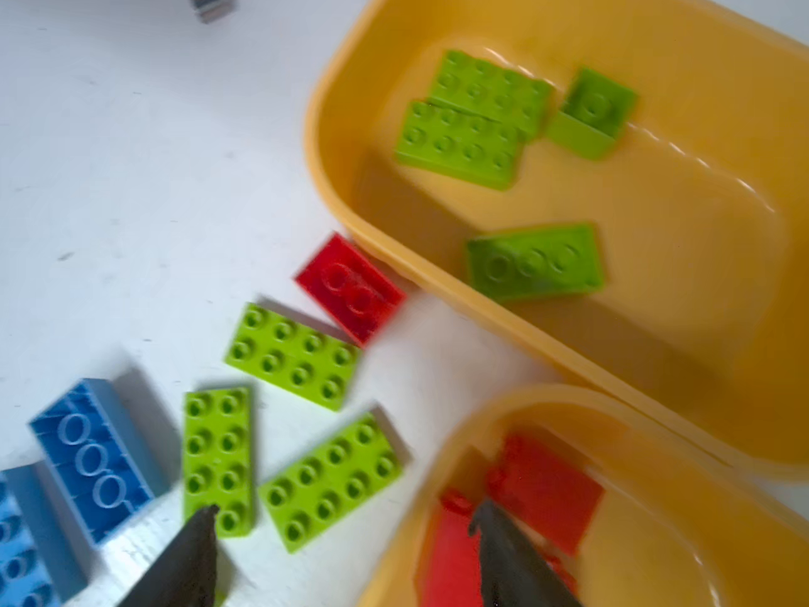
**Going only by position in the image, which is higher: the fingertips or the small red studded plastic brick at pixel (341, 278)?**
the small red studded plastic brick at pixel (341, 278)

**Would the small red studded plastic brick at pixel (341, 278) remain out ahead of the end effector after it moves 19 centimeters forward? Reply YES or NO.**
NO

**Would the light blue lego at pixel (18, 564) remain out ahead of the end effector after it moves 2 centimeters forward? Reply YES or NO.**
YES

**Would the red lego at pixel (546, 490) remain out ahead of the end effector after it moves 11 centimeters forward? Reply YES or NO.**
NO

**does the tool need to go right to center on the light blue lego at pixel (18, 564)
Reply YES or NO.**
NO

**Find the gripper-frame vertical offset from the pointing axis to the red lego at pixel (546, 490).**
down 7.0 centimeters

